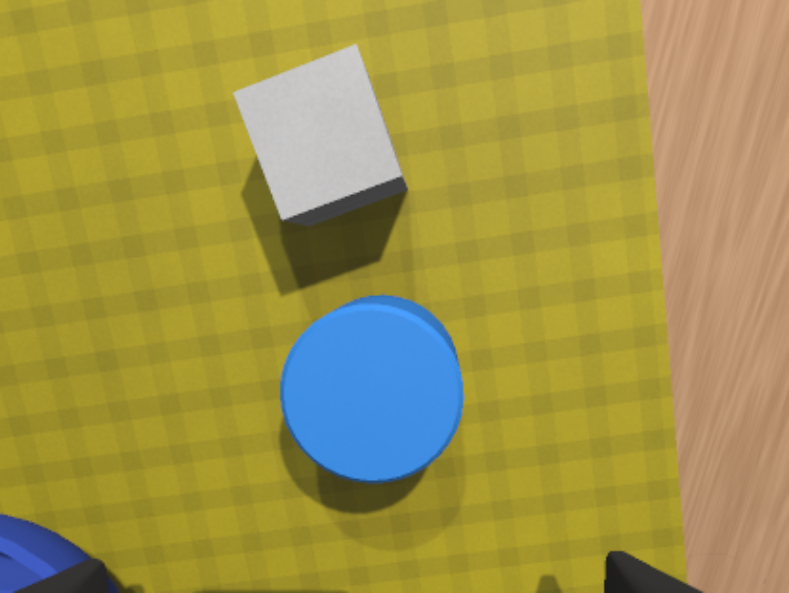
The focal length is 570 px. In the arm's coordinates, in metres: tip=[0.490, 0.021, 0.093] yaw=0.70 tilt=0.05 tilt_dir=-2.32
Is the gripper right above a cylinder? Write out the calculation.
Cylinder: pixel (372, 389)
Spot straight below the gripper: (375, 514)
Gap right in the picture ≈ 0.003 m
Gap up in the picture ≈ 0.036 m
Picture right, in the arm's axes = (cos(yaw), sin(yaw)) = (cos(0.70), sin(0.70)) = (0.765, 0.644)
Picture up, in the arm's axes = (-sin(yaw), cos(yaw)) = (-0.644, 0.765)
Move = gap right × picture right + gap up × picture up = 0.003 × (0.765, 0.644) + 0.036 × (-0.644, 0.765) = (-0.021, 0.029) m
Goal = tip + move = (0.490, 0.021) + (-0.021, 0.029) = (0.469, 0.050) m
Length of the move = √((-0.021)² + 0.029²) = 0.036 m
Lined up (within 0.02 m)? 0.036 ≥ 0.02, so no
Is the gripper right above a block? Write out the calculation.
Block: pixel (321, 138)
Spot straight below the gripper: (375, 514)
Gap right in the picture ≈ -0.005 m
Gap up in the picture ≈ 0.080 m
Picture right, in the arm's axes = (cos(yaw), sin(yaw)) = (cos(0.70), sin(0.70)) = (0.765, 0.644)
Picture up, in the arm's axes = (-sin(yaw), cos(yaw)) = (-0.644, 0.765)
Move = gap right × picture right + gap up × picture up = -0.005 × (0.765, 0.644) + 0.080 × (-0.644, 0.765) = (-0.055, 0.058) m
Goal = tip + move = (0.490, 0.021) + (-0.055, 0.058) = (0.435, 0.079) m
Length of the move = √((-0.055)² + 0.058²) = 0.080 m
Lined up (within 0.02 m)? 0.080 ≥ 0.02, so no
